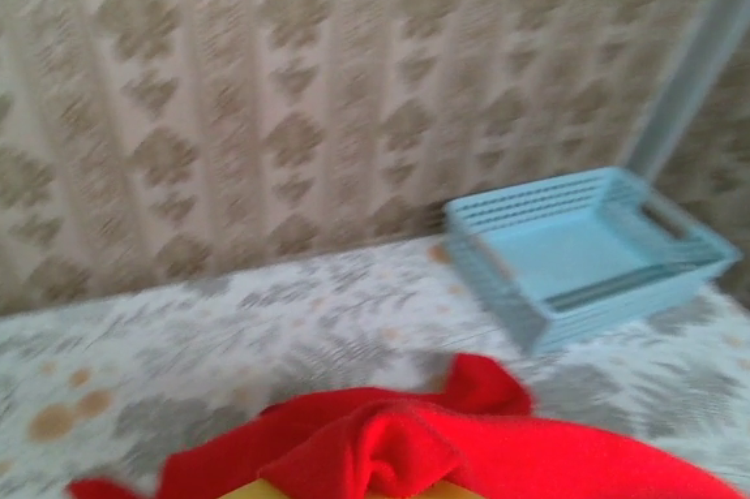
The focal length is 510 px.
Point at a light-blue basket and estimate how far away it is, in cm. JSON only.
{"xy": [571, 257], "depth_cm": 70.3}
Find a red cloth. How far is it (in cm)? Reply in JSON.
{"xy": [328, 447], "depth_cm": 8.1}
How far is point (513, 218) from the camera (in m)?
0.704
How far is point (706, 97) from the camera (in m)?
0.697
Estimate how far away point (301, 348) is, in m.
0.566
